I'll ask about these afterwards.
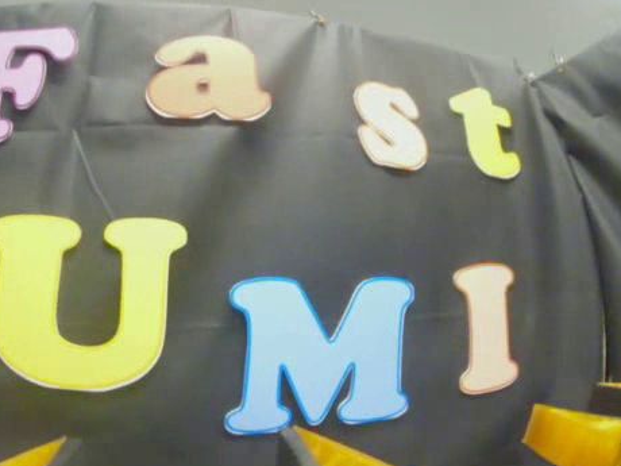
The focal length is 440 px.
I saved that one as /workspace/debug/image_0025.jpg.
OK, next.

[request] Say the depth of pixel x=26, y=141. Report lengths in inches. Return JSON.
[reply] {"answer_in": 26.5}
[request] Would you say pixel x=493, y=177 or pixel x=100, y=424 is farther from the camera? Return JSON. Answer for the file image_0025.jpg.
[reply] {"answer": "pixel x=493, y=177"}
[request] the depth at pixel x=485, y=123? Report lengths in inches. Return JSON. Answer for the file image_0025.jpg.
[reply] {"answer_in": 44.6}
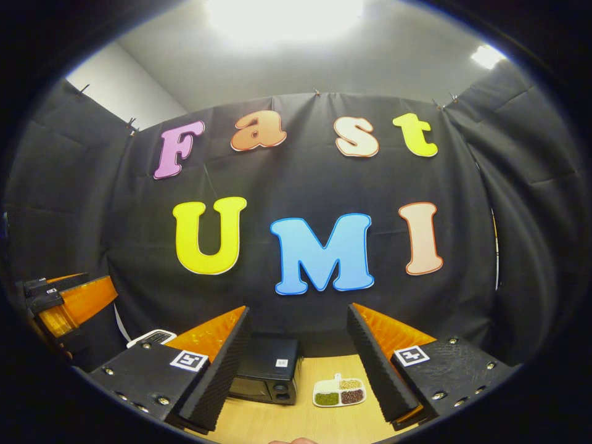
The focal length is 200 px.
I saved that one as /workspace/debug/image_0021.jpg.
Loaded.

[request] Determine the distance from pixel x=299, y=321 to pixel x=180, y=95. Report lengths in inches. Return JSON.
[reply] {"answer_in": 109.5}
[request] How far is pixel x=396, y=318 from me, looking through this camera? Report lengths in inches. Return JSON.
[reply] {"answer_in": 23.6}
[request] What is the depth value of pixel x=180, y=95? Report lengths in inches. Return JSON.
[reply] {"answer_in": 63.9}
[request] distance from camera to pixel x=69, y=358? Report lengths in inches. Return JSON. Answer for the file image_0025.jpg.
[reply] {"answer_in": 24.0}
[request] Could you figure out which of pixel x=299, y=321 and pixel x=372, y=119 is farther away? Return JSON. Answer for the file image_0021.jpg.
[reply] {"answer": "pixel x=372, y=119"}
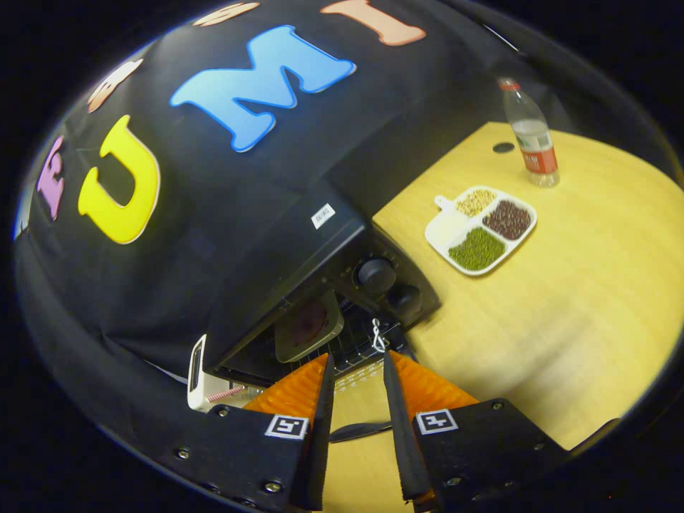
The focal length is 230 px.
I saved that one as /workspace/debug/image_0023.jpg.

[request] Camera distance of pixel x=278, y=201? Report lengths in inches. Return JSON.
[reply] {"answer_in": 19.2}
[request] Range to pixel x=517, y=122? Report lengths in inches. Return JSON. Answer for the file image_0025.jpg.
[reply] {"answer_in": 48.3}
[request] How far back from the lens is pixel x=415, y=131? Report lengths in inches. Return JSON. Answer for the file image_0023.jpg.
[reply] {"answer_in": 17.9}
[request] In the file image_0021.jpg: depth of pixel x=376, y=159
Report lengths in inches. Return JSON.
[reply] {"answer_in": 29.0}
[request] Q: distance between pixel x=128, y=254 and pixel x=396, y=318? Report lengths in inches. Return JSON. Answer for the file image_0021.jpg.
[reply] {"answer_in": 43.8}
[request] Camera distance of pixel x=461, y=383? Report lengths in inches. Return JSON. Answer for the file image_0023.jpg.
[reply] {"answer_in": 8.1}
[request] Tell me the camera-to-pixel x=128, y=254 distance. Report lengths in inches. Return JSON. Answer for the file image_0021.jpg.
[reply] {"answer_in": 23.4}
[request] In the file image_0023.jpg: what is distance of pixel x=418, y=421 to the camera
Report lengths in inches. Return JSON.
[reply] {"answer_in": 2.3}
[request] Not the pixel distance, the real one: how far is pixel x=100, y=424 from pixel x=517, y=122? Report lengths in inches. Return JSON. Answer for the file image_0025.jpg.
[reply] {"answer_in": 55.9}
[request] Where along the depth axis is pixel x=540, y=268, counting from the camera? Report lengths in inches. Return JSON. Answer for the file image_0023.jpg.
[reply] {"answer_in": 8.3}
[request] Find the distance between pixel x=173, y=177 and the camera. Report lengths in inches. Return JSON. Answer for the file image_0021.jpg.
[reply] {"answer_in": 28.1}
